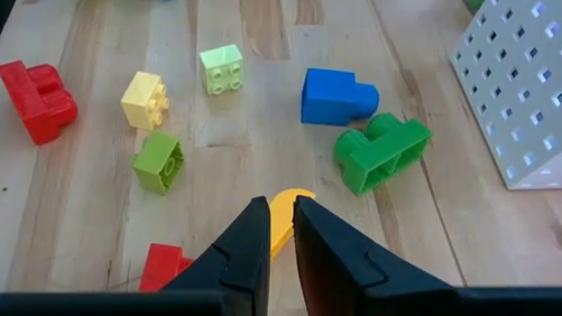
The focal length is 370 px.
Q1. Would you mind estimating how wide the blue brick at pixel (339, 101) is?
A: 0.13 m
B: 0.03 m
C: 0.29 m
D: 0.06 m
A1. D

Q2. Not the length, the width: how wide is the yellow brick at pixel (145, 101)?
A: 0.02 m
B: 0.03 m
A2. B

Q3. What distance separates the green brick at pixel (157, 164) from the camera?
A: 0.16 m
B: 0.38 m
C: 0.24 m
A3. C

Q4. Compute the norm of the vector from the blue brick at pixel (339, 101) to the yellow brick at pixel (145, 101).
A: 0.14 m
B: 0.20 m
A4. A

